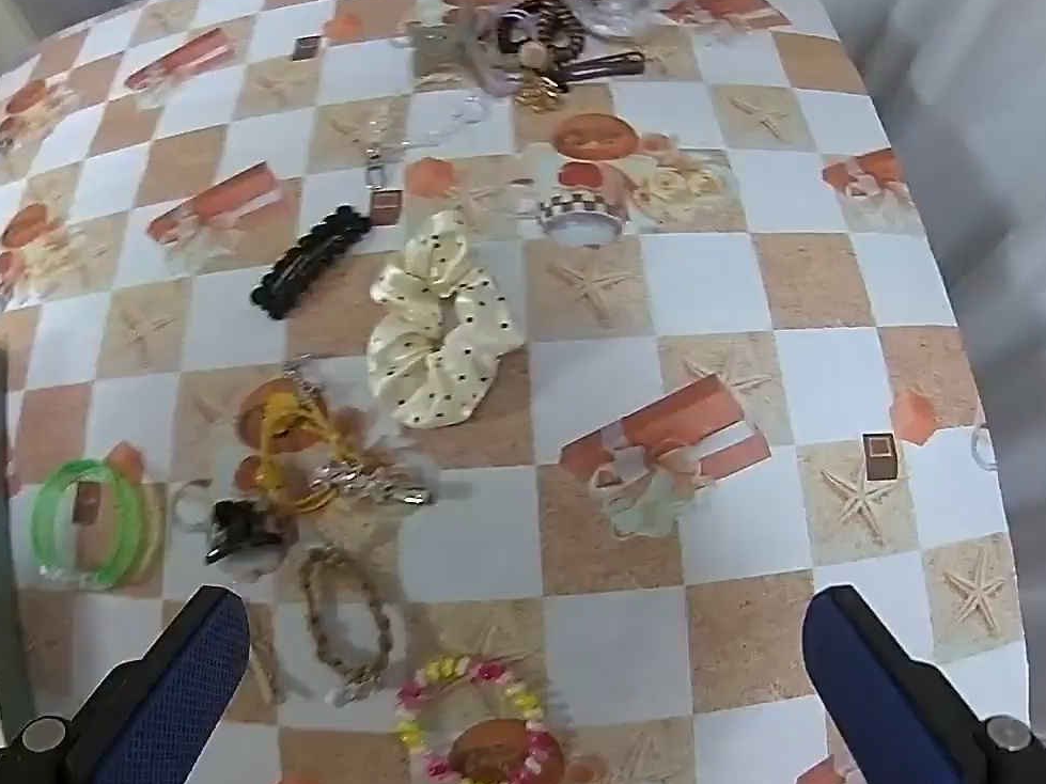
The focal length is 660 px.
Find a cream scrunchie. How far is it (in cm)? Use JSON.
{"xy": [431, 383], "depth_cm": 32.1}
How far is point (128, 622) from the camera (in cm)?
29.5
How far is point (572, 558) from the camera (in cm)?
30.4
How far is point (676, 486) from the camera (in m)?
0.313
